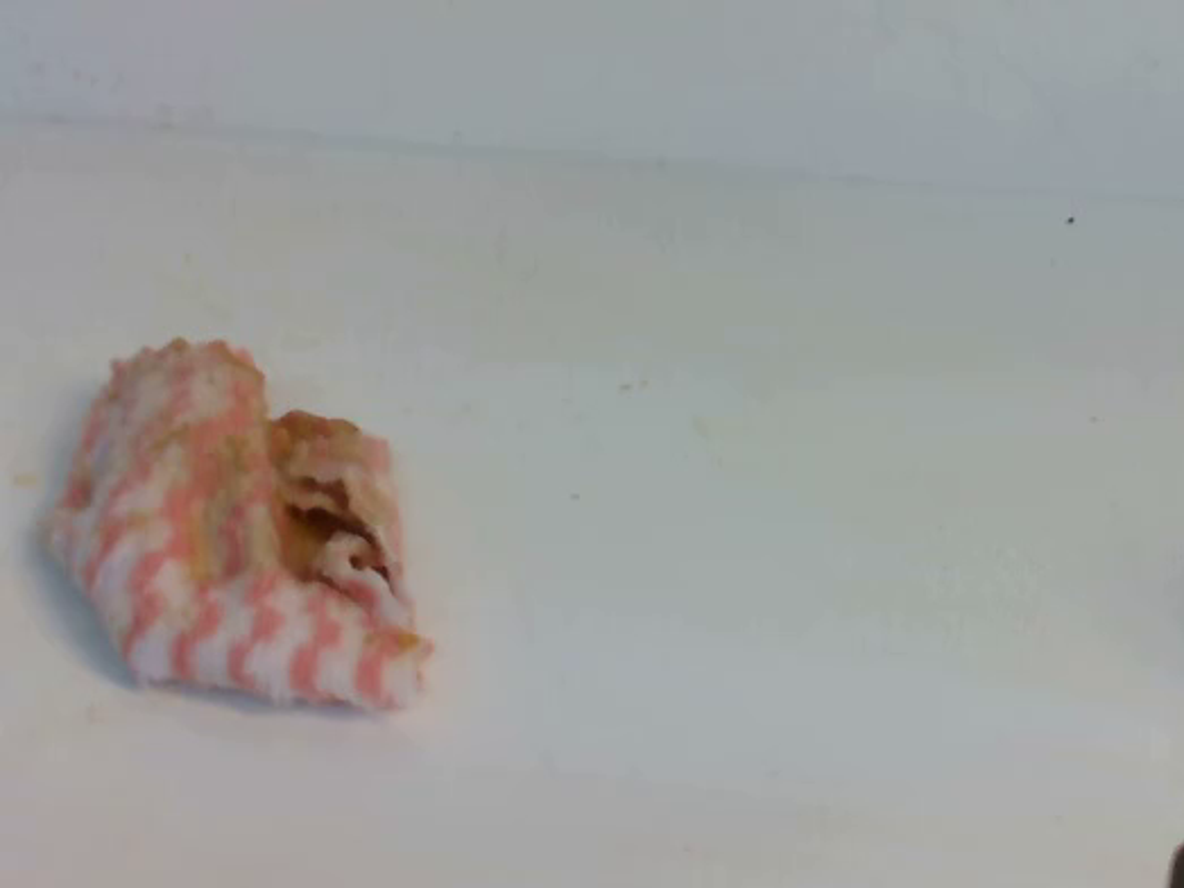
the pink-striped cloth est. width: 94 millimeters
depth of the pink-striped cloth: 329 millimeters
